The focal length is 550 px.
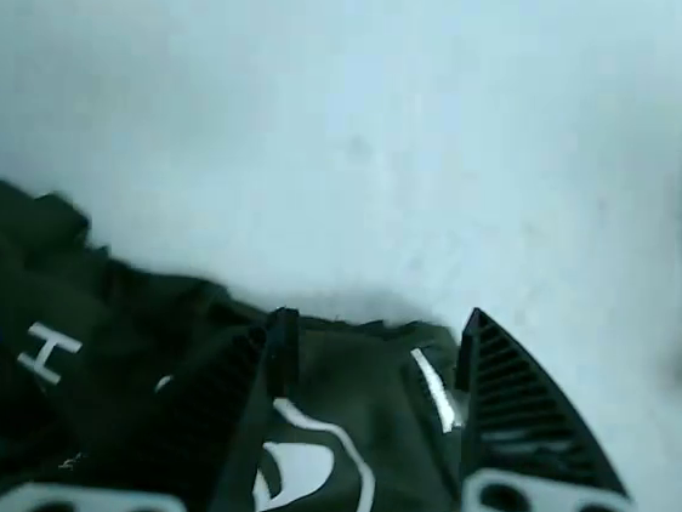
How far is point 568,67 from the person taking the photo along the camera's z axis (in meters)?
0.213

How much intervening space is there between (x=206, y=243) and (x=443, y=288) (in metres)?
0.104

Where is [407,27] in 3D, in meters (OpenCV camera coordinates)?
(0.026, -0.089, 0.214)

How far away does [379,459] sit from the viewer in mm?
212

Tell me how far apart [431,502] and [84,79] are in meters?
0.226

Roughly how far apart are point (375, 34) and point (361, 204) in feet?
0.221

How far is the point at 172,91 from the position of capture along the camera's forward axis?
226mm

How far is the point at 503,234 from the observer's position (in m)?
0.229

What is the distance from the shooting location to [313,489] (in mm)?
229

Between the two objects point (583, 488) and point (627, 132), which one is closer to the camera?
point (583, 488)

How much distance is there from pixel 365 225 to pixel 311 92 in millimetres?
59

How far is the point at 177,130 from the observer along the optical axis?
0.752 feet

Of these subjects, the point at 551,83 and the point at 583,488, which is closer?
the point at 583,488

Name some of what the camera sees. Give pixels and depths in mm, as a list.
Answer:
- black printed shirt (120, 323): 228 mm

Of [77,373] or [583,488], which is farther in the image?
[77,373]

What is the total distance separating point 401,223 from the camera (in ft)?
0.756

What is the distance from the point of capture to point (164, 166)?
0.764 ft

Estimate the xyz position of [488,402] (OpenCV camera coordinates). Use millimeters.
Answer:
(26, 26, 97)
